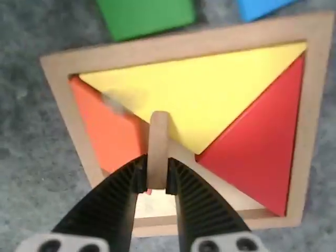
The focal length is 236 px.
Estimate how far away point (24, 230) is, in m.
0.173
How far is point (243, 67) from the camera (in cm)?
10.6
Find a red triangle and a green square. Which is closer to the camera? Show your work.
Red triangle: pixel (262, 141), depth ≈ 12.2 cm
Green square: pixel (147, 15), depth ≈ 9.7 cm
Comparison: 9.7 < 12.2
Closer: green square
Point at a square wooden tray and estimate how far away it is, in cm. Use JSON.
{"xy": [173, 44], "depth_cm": 10.4}
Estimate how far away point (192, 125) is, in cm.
12.1
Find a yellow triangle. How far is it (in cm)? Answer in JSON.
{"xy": [210, 89], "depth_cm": 11.1}
